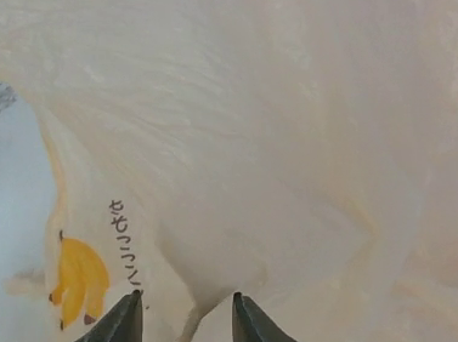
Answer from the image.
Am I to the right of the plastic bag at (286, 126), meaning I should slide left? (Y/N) N.
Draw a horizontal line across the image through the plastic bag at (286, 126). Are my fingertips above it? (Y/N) N.
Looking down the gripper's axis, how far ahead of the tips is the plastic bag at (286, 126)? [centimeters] Estimated 18.9 cm.
